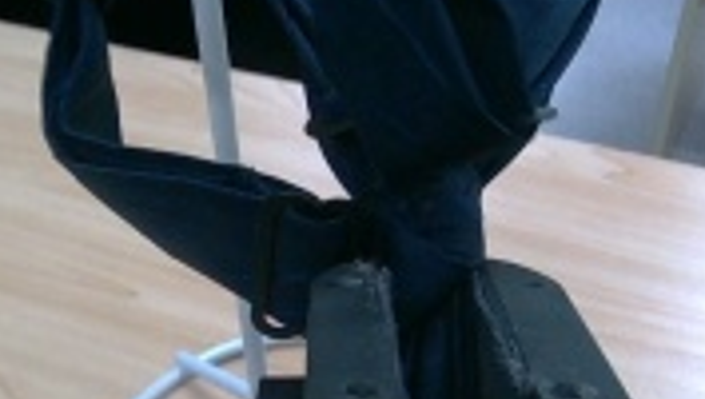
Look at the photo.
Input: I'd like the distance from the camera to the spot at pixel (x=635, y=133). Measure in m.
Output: 1.720 meters.
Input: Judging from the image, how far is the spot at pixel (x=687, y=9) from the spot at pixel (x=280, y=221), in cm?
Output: 145.1 centimeters.
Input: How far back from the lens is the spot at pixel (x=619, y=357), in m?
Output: 0.309 meters.
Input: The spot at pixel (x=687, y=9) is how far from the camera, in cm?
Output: 142.1 centimeters.
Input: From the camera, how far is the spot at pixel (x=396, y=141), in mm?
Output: 109 millimeters.
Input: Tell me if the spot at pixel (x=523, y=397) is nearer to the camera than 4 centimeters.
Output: No.
